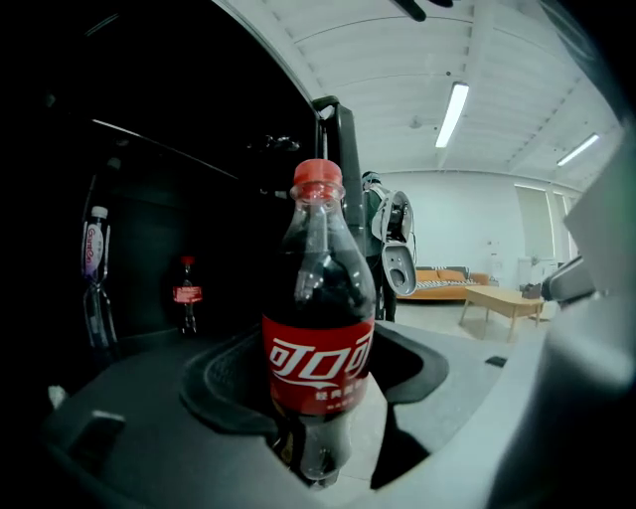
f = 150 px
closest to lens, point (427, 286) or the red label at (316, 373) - The red label at (316, 373)
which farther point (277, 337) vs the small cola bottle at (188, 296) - The small cola bottle at (188, 296)
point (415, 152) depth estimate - 2.36 metres
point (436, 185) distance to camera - 2.56 metres
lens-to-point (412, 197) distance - 2.77 metres
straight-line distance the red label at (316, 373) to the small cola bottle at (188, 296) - 0.30 metres
